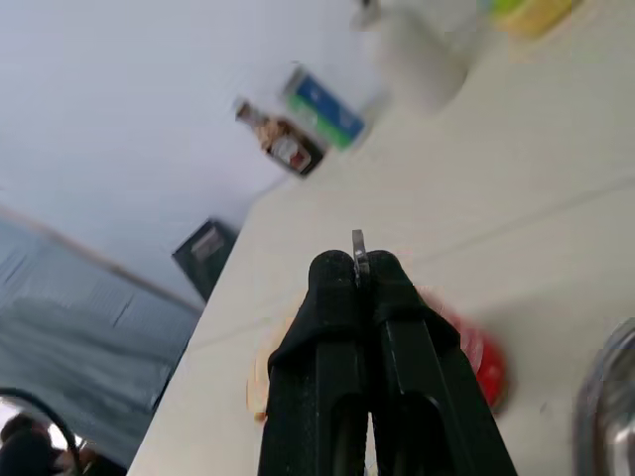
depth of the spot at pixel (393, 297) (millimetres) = 72
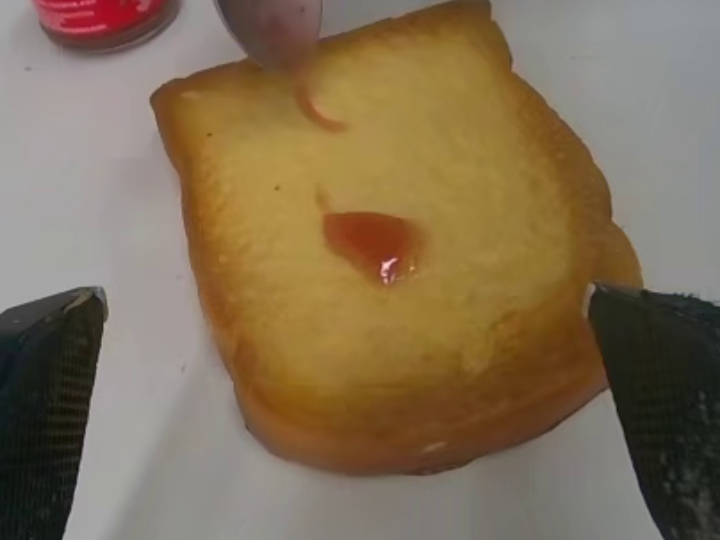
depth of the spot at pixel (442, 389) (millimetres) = 148
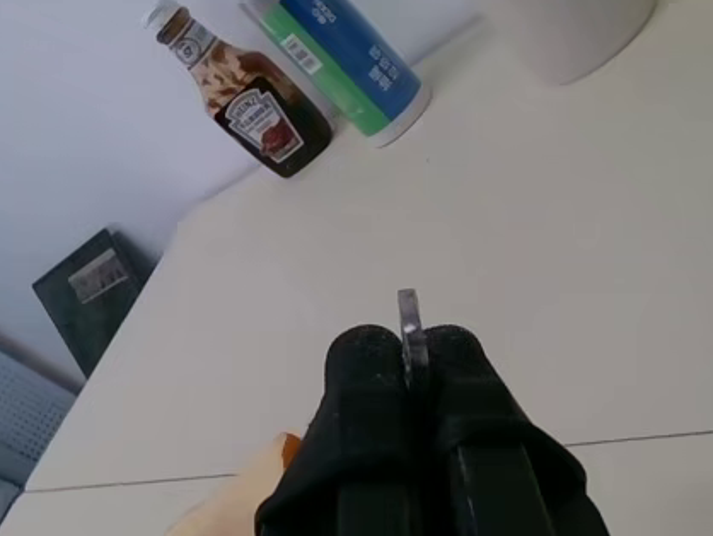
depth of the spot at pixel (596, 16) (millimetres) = 361
